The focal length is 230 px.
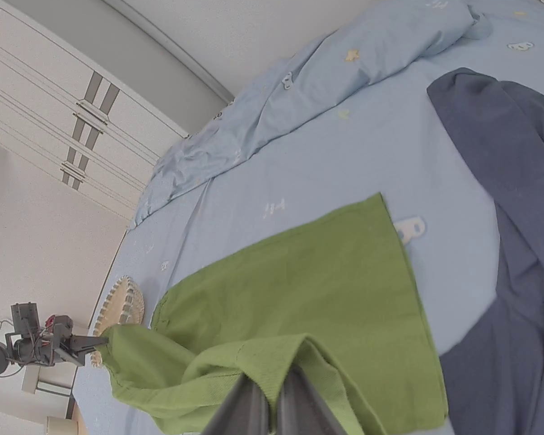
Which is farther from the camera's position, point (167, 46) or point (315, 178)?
point (167, 46)

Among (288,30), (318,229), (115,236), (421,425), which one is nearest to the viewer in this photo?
(421,425)

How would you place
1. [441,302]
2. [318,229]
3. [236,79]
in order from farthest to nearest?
[236,79] → [318,229] → [441,302]

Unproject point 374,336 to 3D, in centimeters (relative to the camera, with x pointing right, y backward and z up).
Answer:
(9.7, -19.1, -10.9)

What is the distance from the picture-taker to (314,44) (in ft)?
1.869

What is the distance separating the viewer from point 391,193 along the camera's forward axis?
27.7cm

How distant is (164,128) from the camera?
1276mm

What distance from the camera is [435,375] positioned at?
13.9 cm

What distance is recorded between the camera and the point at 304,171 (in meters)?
0.420

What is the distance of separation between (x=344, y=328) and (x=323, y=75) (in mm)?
505

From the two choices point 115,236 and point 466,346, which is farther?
point 115,236

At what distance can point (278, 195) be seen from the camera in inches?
16.97

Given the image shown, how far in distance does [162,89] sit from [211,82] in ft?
1.326

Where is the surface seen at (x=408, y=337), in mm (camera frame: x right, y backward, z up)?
(122, -173, -103)

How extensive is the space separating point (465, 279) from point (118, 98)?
61.70 inches

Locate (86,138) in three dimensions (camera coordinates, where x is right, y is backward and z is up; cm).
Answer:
(-130.5, -135.8, 60.0)

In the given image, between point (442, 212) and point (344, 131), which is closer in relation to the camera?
point (442, 212)

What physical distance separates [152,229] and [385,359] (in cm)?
94.6

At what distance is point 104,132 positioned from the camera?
131.0 cm

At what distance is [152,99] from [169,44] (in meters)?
0.499

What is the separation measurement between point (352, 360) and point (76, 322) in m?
3.708

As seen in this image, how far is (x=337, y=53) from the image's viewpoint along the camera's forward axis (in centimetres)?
46.5

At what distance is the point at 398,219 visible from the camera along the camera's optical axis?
25.2 cm
